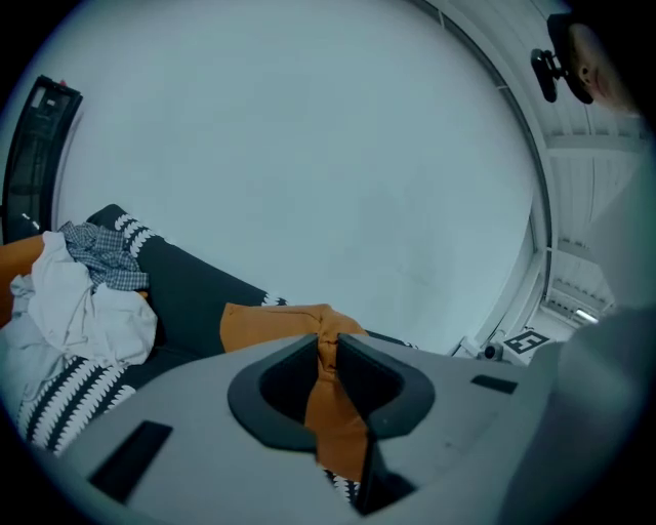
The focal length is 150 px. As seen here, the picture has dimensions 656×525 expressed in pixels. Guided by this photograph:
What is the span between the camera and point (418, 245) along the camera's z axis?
0.559 metres

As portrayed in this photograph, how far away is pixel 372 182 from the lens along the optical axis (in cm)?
46.5

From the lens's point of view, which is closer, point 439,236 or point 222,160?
point 222,160

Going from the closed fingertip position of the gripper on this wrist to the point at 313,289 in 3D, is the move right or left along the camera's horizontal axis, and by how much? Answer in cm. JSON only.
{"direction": "left", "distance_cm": 5.3}

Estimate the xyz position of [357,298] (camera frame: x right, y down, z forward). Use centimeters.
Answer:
(11.8, 14.8, 57.0)

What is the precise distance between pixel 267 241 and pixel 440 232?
67.5cm

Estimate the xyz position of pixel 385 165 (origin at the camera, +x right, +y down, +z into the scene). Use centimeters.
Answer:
(20.2, -31.9, 45.5)

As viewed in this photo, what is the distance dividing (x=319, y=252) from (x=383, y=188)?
309 mm

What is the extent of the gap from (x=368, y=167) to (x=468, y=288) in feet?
2.881

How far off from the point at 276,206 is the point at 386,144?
0.427 metres

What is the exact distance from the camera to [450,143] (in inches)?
18.09

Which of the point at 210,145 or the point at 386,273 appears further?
the point at 386,273

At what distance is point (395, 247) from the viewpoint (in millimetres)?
543

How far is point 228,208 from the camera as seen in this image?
40.8 centimetres

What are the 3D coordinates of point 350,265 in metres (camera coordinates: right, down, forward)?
(0.083, 0.017, 0.529)

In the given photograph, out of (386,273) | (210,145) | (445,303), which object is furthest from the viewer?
(445,303)

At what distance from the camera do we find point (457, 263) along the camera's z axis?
0.629 meters

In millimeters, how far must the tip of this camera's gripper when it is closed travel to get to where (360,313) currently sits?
522

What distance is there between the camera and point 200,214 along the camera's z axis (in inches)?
15.45

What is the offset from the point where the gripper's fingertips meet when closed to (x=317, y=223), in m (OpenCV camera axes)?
(-0.035, -0.169, 0.363)

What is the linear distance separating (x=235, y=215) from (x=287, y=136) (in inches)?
11.28

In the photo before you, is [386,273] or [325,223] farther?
[386,273]

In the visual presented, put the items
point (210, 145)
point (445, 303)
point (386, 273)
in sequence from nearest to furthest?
point (210, 145) → point (386, 273) → point (445, 303)

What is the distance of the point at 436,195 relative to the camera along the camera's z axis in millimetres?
513

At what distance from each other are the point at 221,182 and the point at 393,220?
0.573m

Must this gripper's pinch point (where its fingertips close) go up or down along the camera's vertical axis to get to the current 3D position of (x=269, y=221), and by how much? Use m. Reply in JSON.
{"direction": "up", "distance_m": 0.169}

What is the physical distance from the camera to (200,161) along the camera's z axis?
0.349 metres
